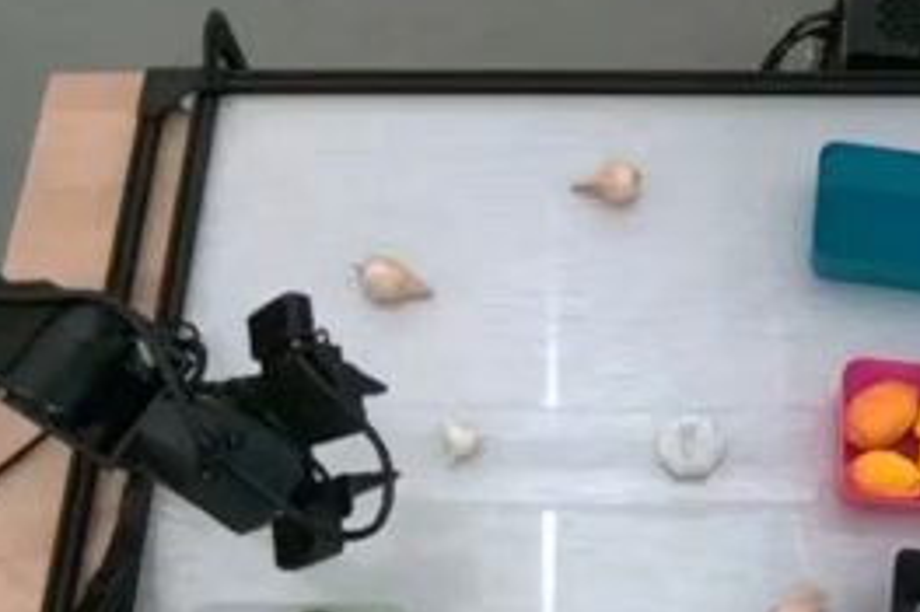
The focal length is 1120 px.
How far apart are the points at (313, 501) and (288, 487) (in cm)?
3.0
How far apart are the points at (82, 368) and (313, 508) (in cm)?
17.2
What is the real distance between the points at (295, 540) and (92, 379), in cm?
17.0
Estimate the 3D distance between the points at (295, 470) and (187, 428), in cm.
15.0
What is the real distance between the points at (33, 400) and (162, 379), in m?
0.066
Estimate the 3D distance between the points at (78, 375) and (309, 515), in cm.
17.2
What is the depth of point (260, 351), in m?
0.761
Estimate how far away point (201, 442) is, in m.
0.589
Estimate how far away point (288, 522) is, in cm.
71.3
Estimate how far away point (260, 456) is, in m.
0.615
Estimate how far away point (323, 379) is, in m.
0.688
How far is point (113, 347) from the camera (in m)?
0.619
